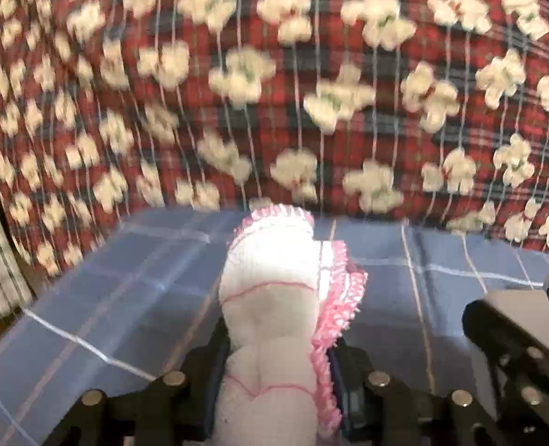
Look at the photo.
The surface at <116, 244> is farther from the camera than the surface at <257, 443> by 261 mm.
The surface at <184, 348> lies at roughly 184 mm from the camera.
The surface at <208, 379> lies at roughly 74 mm from the camera.
The distance from the camera to the surface at <329, 174> is 333 mm.
In camera coordinates, the surface at <206, 54> has a depth of 281 mm.
The image puts the surface at <198, 282> at a depth of 253 mm.
